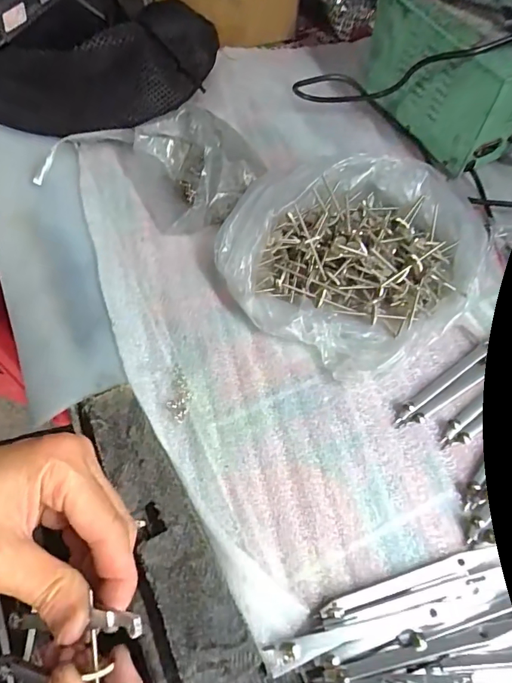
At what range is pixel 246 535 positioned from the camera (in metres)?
0.272

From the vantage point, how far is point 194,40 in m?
0.426

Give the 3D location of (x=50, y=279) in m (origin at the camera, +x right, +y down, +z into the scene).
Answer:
(-0.167, -0.051, 0.362)

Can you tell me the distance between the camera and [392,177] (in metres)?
0.363

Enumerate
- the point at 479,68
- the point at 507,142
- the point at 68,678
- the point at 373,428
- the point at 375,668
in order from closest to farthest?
the point at 68,678
the point at 375,668
the point at 373,428
the point at 479,68
the point at 507,142

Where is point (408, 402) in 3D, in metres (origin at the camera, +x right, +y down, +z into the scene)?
(0.106, 0.043, 0.311)

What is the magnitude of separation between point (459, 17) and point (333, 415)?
1.131 feet

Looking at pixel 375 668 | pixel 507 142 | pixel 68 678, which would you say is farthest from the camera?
pixel 507 142

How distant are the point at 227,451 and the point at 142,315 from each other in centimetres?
12.3

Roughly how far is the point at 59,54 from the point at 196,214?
20.4 cm

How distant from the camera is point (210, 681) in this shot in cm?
22.6

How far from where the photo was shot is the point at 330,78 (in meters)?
0.417

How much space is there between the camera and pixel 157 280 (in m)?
0.356

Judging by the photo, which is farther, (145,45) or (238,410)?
(145,45)

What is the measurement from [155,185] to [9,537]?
31.4 centimetres

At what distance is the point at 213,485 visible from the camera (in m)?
0.285

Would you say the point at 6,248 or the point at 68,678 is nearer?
the point at 68,678

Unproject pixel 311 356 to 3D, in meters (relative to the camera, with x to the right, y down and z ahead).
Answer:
(0.040, 0.011, 0.327)

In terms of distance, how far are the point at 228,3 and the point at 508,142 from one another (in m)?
0.324

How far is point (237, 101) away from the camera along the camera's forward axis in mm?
438

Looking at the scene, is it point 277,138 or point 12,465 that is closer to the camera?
point 12,465

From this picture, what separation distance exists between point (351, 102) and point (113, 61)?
22.8cm

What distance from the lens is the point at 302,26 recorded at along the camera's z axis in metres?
0.547
